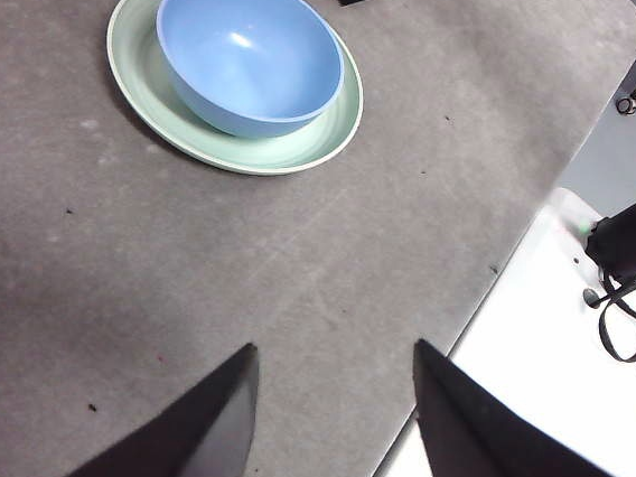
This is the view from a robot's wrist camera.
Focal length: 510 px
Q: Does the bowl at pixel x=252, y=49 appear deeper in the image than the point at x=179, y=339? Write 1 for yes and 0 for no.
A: 1
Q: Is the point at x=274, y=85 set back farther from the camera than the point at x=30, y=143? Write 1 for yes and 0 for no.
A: 1
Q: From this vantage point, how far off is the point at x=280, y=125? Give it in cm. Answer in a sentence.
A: It's roughly 35.4cm from the lens.
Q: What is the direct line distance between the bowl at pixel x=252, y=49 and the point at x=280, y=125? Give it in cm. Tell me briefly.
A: About 10.8cm, straight-line.
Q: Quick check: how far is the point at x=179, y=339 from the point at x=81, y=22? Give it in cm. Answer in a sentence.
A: I'd say 25.6cm.
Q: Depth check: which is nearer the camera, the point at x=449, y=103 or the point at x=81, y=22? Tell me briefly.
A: Closer: the point at x=81, y=22
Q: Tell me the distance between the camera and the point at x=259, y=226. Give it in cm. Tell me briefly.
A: 37.2cm.
